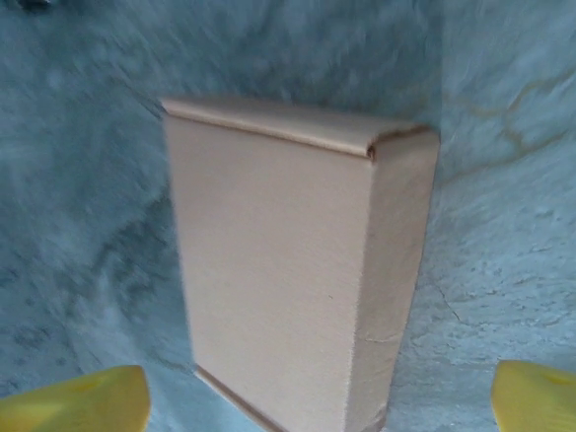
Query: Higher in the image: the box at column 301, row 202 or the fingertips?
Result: the box at column 301, row 202
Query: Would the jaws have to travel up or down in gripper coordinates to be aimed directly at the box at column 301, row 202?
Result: up
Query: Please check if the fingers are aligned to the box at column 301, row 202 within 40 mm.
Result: yes
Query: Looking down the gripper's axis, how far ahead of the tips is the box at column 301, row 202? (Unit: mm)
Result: 50 mm
